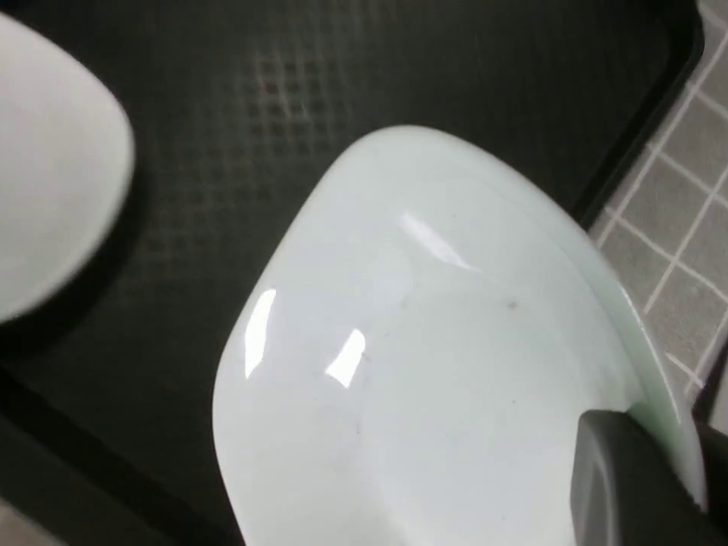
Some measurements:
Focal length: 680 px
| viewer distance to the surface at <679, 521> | 7.4 cm. |
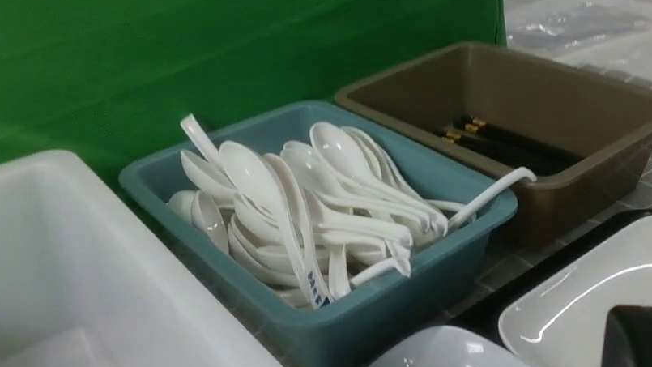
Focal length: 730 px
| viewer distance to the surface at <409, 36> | 85.0 cm. |
